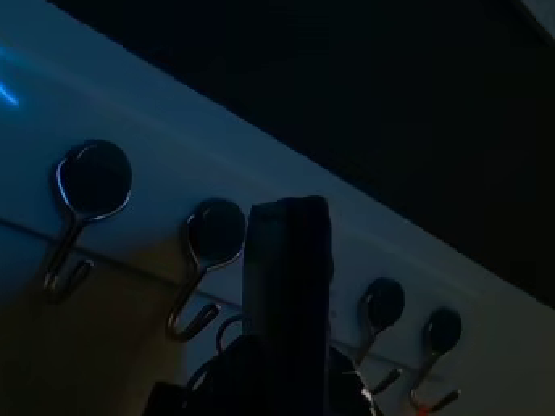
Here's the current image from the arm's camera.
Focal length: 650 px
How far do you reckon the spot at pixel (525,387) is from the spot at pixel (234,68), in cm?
About 23.3 cm apart.
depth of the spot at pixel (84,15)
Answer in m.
The depth is 0.165 m.
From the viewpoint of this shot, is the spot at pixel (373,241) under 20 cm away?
no
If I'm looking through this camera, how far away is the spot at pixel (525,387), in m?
The spot at pixel (525,387) sits about 0.329 m away.
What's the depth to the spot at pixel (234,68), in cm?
Maybe 19.8 cm.
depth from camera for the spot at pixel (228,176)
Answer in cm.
Its depth is about 19.8 cm.
